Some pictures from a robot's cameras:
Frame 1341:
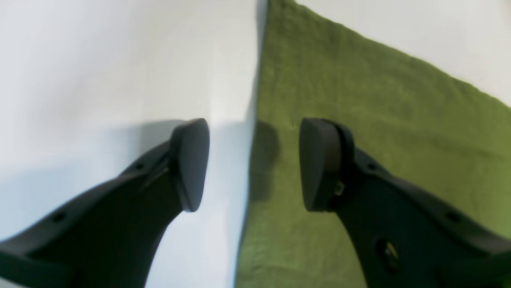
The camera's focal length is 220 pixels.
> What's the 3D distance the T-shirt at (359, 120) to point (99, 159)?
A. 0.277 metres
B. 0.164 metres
B. 0.164 metres
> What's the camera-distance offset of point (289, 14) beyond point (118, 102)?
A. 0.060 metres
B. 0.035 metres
B. 0.035 metres
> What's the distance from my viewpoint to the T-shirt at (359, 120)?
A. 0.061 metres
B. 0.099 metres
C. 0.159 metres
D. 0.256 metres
C. 0.159 metres
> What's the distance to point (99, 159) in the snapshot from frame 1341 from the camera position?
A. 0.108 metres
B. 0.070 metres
A. 0.108 metres
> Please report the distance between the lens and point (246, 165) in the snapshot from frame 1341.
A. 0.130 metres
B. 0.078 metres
A. 0.130 metres
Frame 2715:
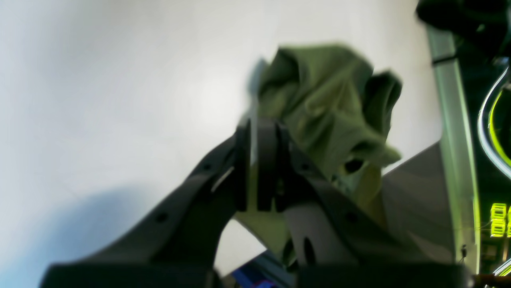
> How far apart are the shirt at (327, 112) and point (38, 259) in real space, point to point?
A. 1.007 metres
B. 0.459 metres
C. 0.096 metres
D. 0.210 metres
D. 0.210 metres
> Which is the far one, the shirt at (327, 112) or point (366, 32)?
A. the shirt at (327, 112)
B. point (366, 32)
B. point (366, 32)
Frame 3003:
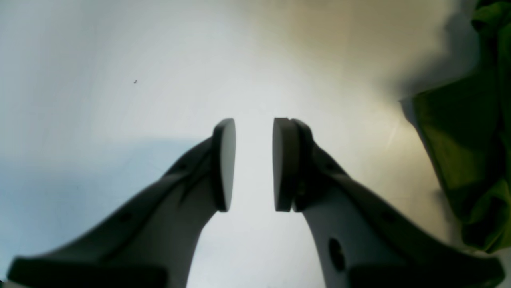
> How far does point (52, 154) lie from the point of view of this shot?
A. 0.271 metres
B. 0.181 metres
B. 0.181 metres
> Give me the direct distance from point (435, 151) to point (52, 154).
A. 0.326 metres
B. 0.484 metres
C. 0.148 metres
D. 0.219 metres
A. 0.326 metres
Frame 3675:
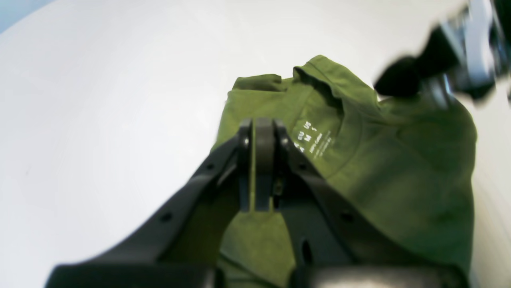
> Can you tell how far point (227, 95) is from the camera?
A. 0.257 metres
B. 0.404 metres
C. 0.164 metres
A. 0.257 metres
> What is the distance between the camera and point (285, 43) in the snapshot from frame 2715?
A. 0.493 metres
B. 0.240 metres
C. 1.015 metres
B. 0.240 metres
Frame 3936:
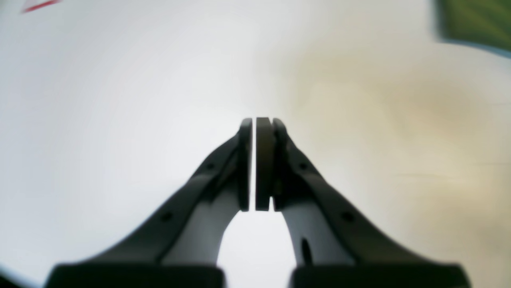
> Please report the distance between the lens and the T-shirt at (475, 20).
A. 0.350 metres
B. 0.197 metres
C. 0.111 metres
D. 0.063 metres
B. 0.197 metres
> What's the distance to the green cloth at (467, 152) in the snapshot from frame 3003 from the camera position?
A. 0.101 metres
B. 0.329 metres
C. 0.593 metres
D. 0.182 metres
D. 0.182 metres
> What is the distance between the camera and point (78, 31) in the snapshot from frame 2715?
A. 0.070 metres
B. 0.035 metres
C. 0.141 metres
C. 0.141 metres
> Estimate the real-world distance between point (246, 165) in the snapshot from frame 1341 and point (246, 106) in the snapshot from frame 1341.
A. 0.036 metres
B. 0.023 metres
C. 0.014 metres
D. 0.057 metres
A. 0.036 metres
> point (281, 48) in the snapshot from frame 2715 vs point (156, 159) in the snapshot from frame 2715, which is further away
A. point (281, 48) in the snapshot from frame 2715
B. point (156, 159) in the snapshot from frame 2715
A. point (281, 48) in the snapshot from frame 2715
